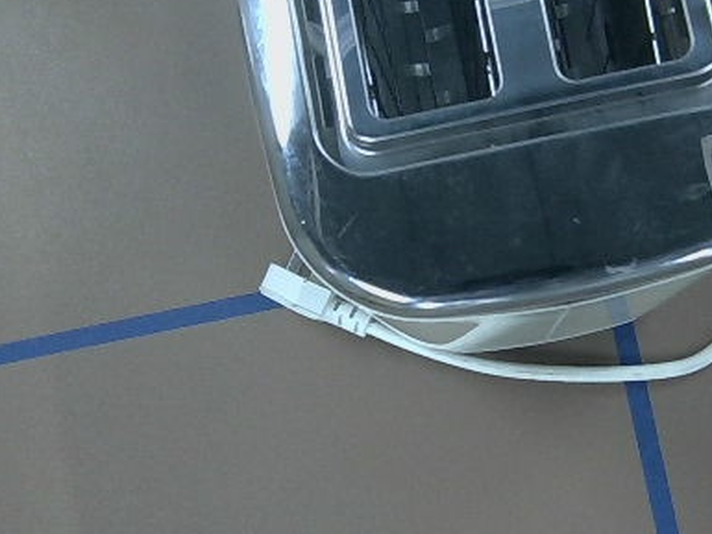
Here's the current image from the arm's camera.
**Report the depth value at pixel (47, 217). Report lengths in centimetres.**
44.8 centimetres

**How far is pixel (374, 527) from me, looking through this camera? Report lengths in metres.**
0.395 metres

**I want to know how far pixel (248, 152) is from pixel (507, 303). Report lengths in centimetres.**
23.7 centimetres

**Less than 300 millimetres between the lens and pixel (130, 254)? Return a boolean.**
false

